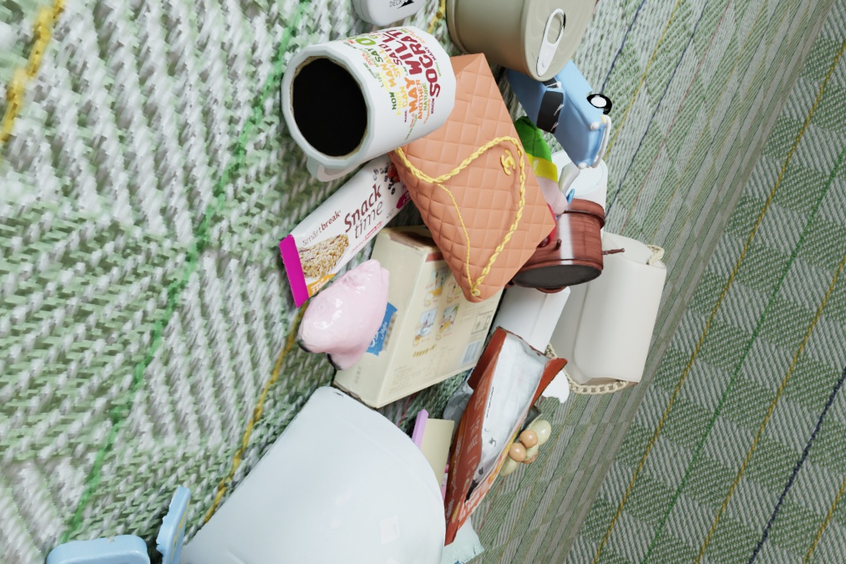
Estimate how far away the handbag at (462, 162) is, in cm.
62.6
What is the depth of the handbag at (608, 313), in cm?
100.9
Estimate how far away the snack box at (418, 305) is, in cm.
74.2
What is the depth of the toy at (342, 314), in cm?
61.3
